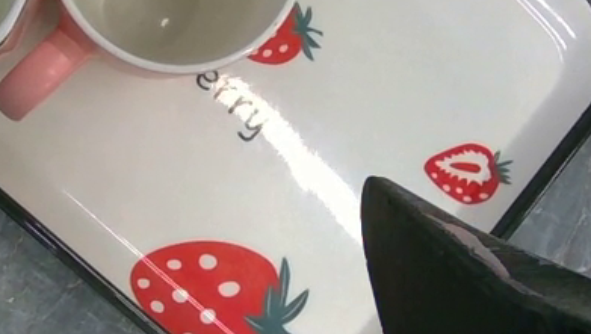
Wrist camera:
| spatial distance the strawberry-print tray located at [449, 35] to the spot at pixel [295, 268] (mm) | 139 |
| the spot at pixel [535, 325] camera distance (mm) | 85 |
| distance from the spot at pixel [535, 325] to the spot at pixel [297, 256] (mm) | 240 |
| depth of the strawberry-print tray located at [449, 35] (mm) | 342 |
| depth reading for the spot at pixel [235, 269] (mm) | 312 |
| camera range to the spot at pixel [245, 8] (mm) | 241 |
